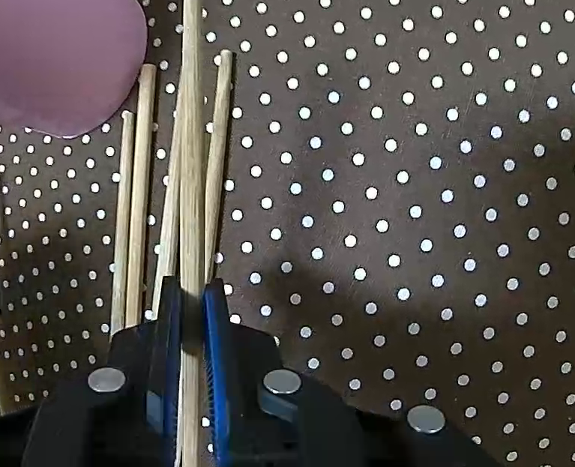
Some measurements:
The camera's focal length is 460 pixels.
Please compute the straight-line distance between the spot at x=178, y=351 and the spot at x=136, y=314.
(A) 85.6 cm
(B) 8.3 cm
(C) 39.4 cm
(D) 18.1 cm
B

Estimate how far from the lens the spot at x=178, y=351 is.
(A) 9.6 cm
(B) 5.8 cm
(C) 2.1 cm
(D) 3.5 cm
A

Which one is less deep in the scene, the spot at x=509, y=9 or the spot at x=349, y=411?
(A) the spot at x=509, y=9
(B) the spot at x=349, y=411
B

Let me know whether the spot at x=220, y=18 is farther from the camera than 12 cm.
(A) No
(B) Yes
B

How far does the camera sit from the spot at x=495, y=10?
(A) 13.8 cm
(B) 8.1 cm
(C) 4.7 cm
A

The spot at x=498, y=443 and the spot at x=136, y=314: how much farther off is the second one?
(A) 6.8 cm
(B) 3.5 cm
B

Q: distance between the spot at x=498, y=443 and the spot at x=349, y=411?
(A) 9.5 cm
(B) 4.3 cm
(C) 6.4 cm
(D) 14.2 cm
A

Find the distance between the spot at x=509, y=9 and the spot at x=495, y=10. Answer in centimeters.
0.6 cm.

